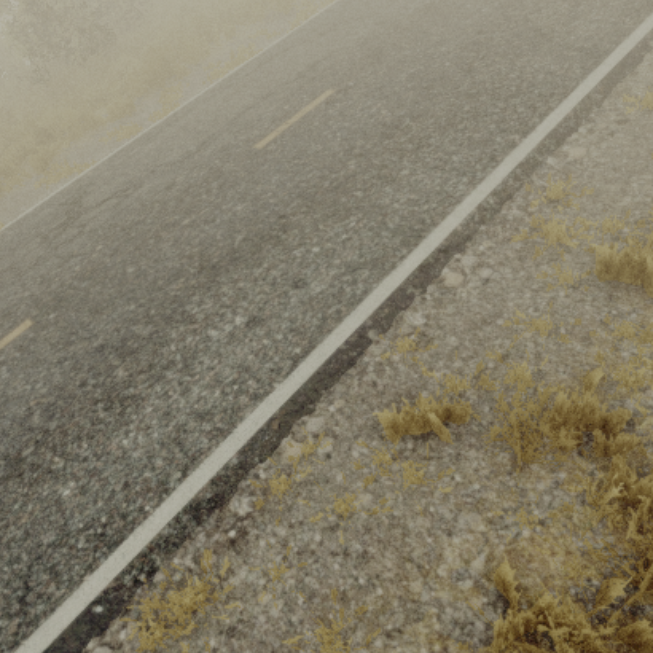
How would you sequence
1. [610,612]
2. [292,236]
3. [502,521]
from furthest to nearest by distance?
[292,236] > [502,521] > [610,612]

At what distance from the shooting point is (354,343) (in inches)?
189

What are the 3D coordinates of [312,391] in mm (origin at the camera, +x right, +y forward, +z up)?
(-139, 4560, -583)

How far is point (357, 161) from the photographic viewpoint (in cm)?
676

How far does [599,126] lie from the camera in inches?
246

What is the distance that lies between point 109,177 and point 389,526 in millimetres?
7830

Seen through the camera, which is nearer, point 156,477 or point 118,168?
point 156,477

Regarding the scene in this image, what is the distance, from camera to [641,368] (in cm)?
405

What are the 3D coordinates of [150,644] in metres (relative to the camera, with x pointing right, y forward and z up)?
(-1.22, 3.39, -2.20)

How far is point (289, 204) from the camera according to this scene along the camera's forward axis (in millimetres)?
6477

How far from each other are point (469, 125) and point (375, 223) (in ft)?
6.84

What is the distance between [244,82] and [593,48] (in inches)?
239

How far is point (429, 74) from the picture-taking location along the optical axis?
25.9ft

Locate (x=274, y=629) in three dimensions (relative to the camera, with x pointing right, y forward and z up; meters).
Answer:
(-0.36, 3.37, -2.04)

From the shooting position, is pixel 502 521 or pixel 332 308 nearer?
pixel 502 521

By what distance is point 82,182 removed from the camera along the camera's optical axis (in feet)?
29.8

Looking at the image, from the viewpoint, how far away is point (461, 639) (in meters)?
3.11

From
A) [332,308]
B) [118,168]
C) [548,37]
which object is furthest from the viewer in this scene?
[118,168]

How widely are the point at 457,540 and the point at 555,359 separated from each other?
1.71 m

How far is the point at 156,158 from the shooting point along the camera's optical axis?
8.70 meters

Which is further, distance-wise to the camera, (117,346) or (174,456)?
(117,346)

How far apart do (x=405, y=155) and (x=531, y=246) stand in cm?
218

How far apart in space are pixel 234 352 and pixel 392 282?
172 cm
